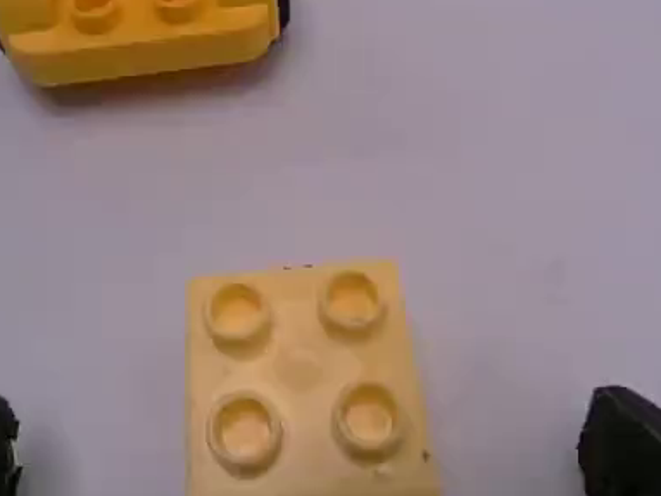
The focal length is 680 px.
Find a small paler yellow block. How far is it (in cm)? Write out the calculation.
Location: (313, 467)
Opposite edges: (188, 435), (424, 422)
Span in the image = sqrt((424 - 188)^2 + (435 - 422)^2) = 236 px
Actual span ≈ 3.1 cm
Distance = focal length * actual span / span in the image = 680 * 3.1 / 236 = 8.9 cm
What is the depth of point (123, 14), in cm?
13.4
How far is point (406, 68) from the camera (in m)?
0.154
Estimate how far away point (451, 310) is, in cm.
12.2
